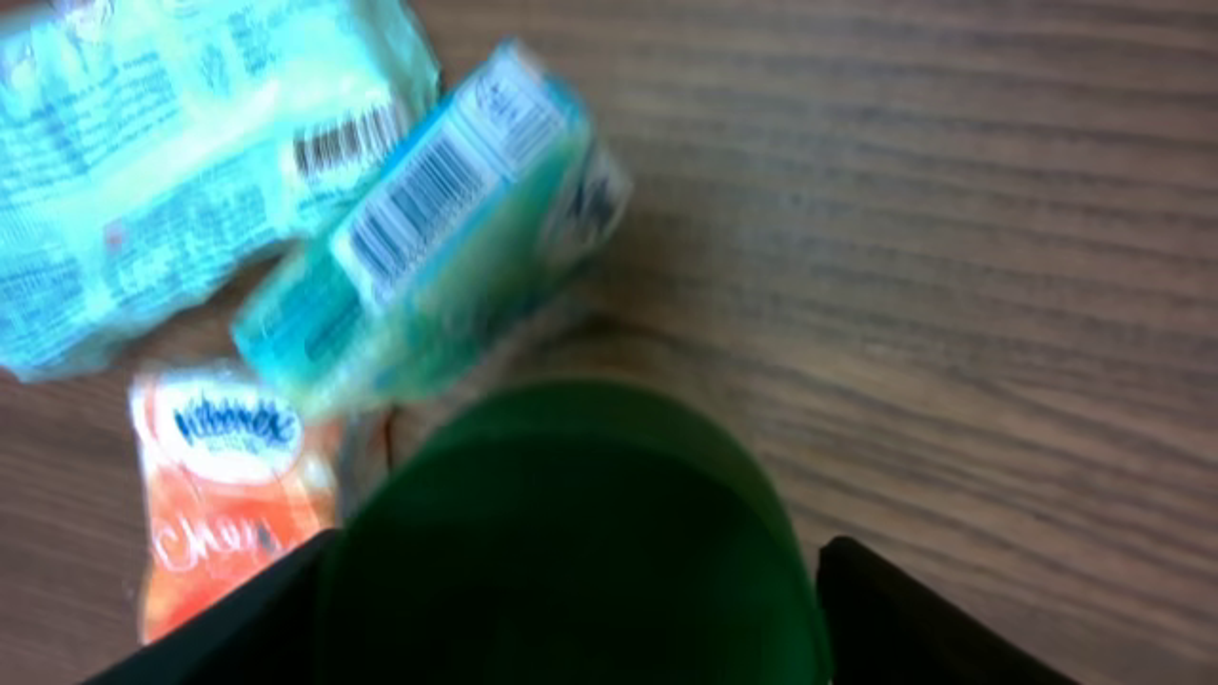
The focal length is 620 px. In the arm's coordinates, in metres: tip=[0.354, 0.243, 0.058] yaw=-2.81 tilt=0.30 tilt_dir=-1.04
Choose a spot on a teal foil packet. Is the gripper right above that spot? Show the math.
Teal foil packet: at (491, 208)
Going straight down, the gripper lands at: (602, 566)
Error right in the picture ≈ -0.019 m
Error up in the picture ≈ 0.055 m
Picture right, in the arm's axes = (cos(yaw), sin(yaw)) = (cos(-2.81), sin(-2.81)) = (-0.946, -0.326)
Picture up, in the arm's axes = (-sin(yaw), cos(yaw)) = (0.326, -0.946)
Move = error right × picture right + error up × picture up = -0.019 × (-0.946, -0.326) + 0.055 × (0.326, -0.946) = (0.036, -0.046) m
Target = tip + move = (0.354, 0.243) + (0.036, -0.046) = (0.390, 0.197) m
Length of the move = √(0.036² + (-0.046)²) = 0.058 m
Lined up (within 0.02 m)? 0.058 ≥ 0.02, so no
